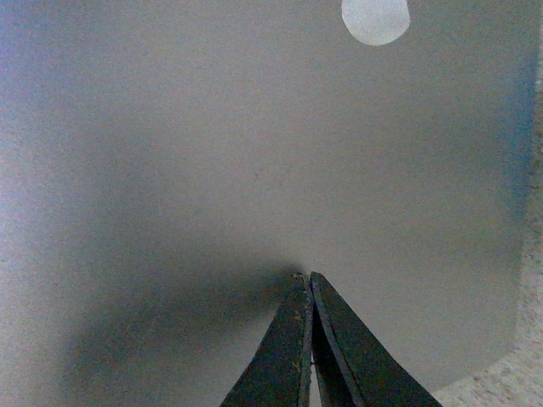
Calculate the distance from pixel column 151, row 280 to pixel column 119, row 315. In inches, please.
0.4
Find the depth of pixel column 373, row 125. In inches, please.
4.4
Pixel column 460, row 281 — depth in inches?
5.8
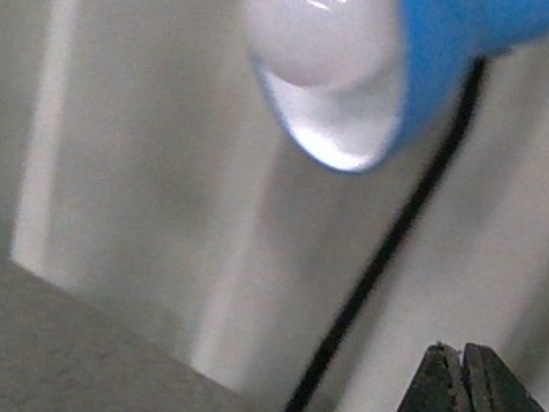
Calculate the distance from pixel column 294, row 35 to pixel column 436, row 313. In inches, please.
9.7
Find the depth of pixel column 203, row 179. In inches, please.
23.9
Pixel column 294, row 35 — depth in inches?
11.5
